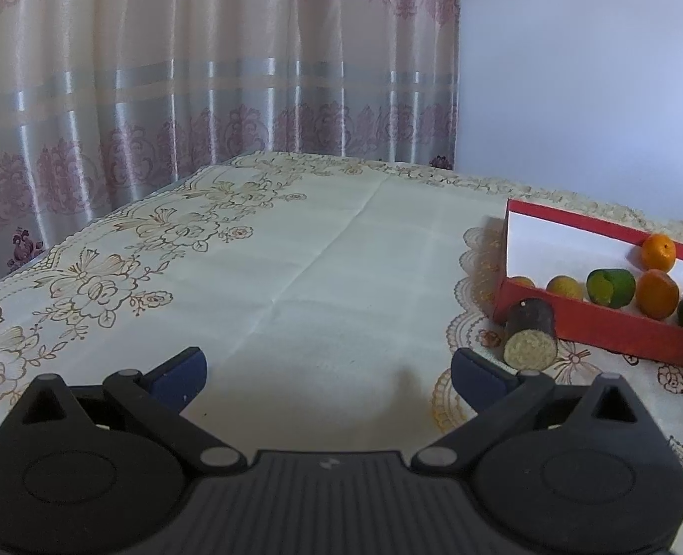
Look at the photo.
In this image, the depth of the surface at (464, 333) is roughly 23.4cm.
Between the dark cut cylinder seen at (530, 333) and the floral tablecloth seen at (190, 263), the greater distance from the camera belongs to the floral tablecloth.
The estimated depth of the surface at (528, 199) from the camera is 47.1cm.
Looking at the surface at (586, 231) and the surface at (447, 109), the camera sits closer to the surface at (586, 231).
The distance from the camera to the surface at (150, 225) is 35.7cm.
